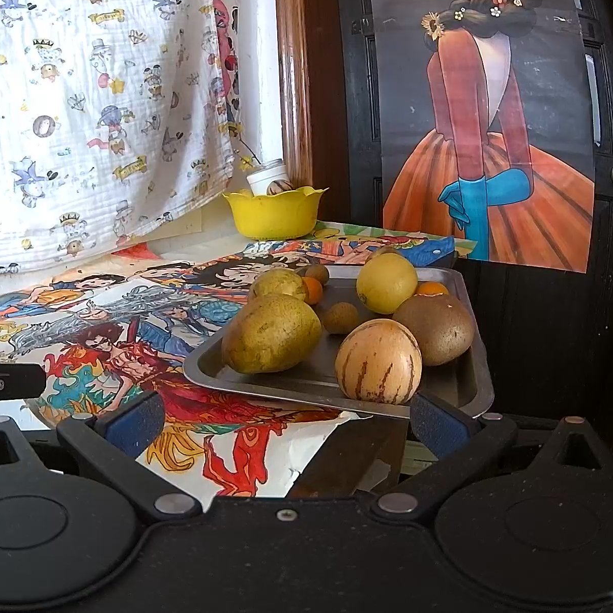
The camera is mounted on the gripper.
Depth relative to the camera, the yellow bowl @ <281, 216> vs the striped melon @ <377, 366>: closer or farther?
farther

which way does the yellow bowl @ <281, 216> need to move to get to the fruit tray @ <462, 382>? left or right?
right

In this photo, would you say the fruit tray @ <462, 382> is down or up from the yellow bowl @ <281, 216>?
down

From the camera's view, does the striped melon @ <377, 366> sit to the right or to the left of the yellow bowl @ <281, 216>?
right

